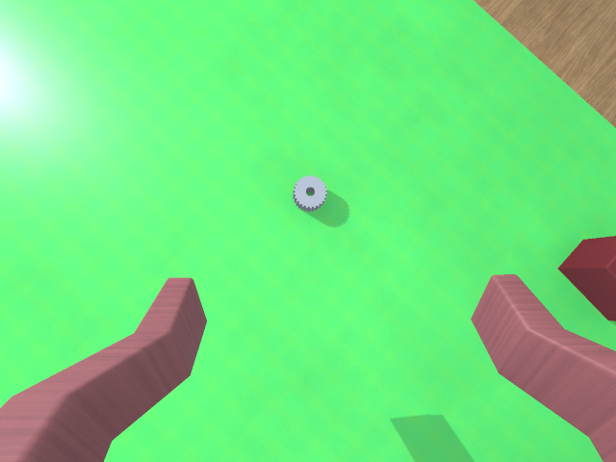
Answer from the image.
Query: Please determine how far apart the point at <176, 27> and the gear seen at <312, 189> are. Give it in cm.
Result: 13.6
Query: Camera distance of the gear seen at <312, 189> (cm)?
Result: 18.3
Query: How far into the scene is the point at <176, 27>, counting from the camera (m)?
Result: 0.198
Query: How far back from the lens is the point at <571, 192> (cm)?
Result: 20.6
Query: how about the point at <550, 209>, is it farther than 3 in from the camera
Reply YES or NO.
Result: YES.
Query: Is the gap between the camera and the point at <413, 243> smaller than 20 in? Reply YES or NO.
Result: YES.
